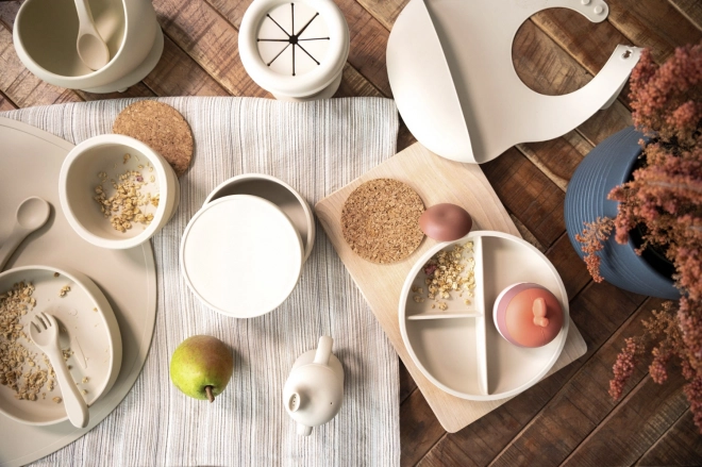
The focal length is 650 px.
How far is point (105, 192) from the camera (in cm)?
73.3
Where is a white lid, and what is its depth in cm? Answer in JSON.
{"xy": [240, 255], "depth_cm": 66.3}
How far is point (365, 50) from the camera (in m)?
0.757
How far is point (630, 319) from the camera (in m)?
0.749
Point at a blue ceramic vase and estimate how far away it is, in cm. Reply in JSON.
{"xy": [598, 203], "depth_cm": 61.9}
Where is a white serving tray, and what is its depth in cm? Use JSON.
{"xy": [473, 329], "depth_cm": 71.8}
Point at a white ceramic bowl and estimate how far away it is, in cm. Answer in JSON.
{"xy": [114, 167], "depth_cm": 73.4}
